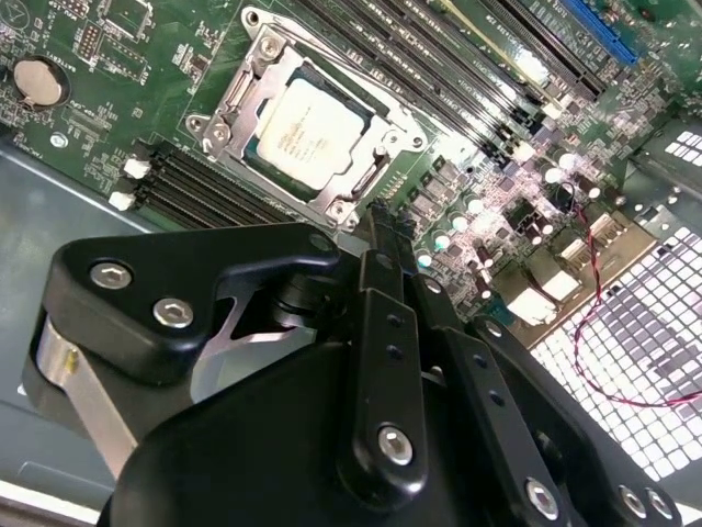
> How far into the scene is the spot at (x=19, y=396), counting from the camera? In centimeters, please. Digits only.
28.4
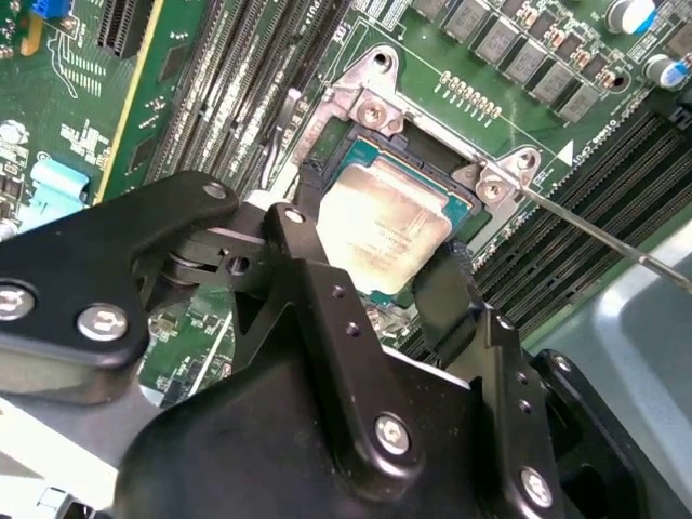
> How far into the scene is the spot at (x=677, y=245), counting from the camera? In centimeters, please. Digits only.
15.1
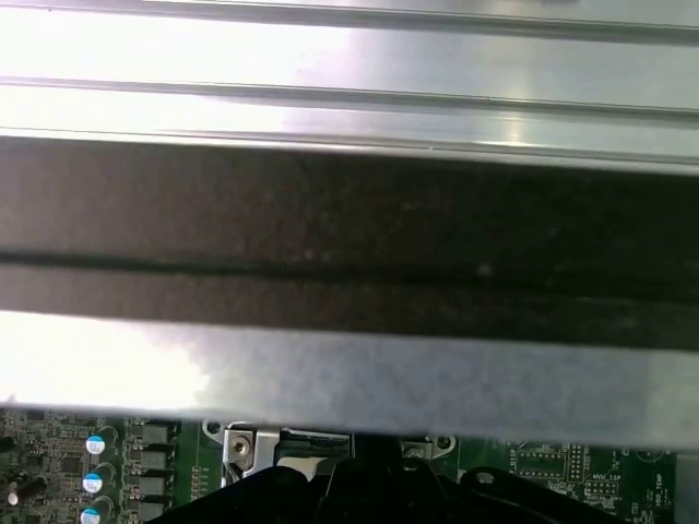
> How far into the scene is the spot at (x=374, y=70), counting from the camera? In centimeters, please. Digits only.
20.6
